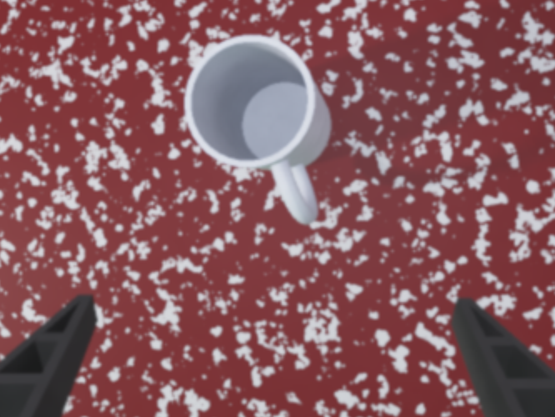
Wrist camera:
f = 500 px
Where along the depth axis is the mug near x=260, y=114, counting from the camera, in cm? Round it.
36 cm
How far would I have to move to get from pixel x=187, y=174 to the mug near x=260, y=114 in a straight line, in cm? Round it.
7 cm
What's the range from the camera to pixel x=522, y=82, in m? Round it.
0.33 m
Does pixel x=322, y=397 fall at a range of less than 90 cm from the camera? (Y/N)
Y
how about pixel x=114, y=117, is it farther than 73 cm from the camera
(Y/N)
N
